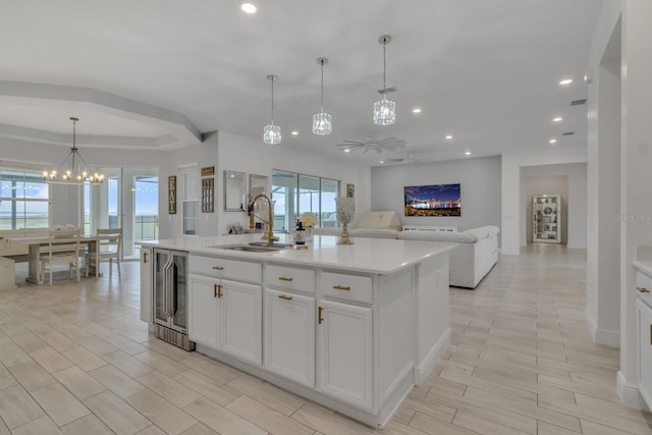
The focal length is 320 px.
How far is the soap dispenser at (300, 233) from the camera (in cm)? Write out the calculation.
Endpoints: (299, 219), (299, 248)
Actual size ~ 23.7 cm
Apparent size = 248 - 219 = 29 px
Depth = focal length * actual size / apparent size = 320 * 23.7 / 29 = 261.5 cm
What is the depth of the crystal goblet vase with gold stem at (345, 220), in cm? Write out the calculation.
Endpoints: (345, 196), (345, 244)
Actual size ~ 39.0 cm
Apparent size = 244 - 196 = 48 px
Depth = focal length * actual size / apparent size = 320 * 39.0 / 48 = 260.0 cm
